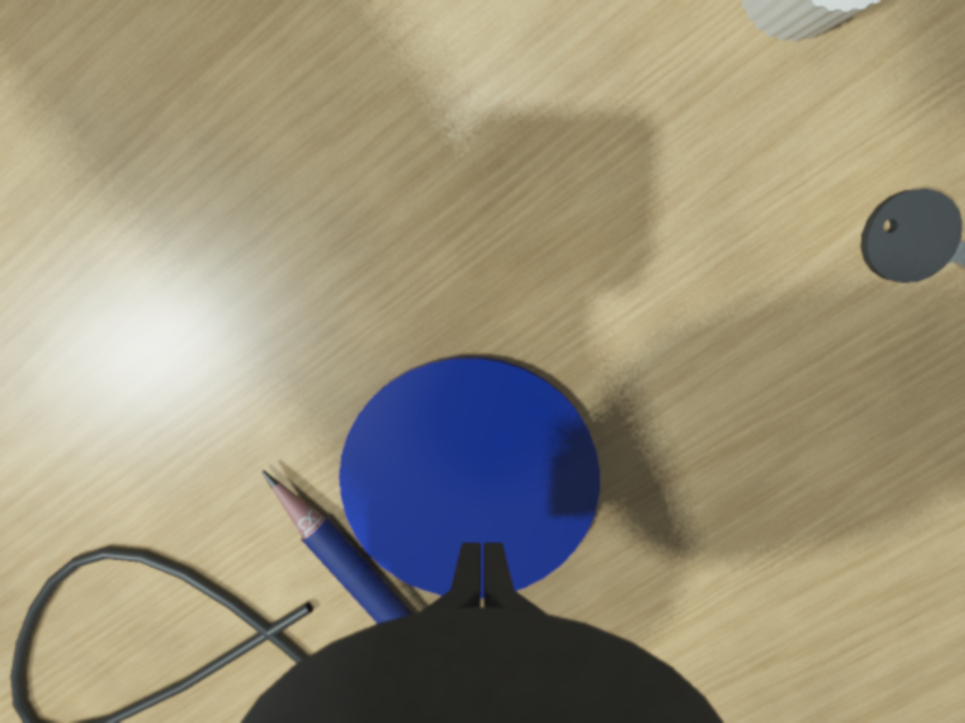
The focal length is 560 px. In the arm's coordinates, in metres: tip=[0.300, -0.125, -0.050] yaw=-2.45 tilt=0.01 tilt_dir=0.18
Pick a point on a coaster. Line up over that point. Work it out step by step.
Coaster: pixel (469, 472)
Where the gripper would land: (483, 506)
Gap right in the image ~ -0.005 m
Gap up in the image ~ 0.012 m
Image right, in the arm's axes = (cos(yaw), sin(yaw)) = (cos(-2.45), sin(-2.45)) = (-0.770, -0.638)
Image up, in the arm's axes = (-sin(yaw), cos(yaw)) = (0.638, -0.770)
Move = gap right * image right + gap up * image up = -0.005 * (-0.770, -0.638) + 0.012 * (0.638, -0.770) = (0.012, -0.006) m
Target = tip + move = (0.300, -0.125) + (0.012, -0.006) = (0.312, -0.131) m
Distance to move = sqrt(0.012**2 + (-0.006)**2) = 0.013 m
Lined up already (within 0.02 m)? 0.013 < 0.02, so yes
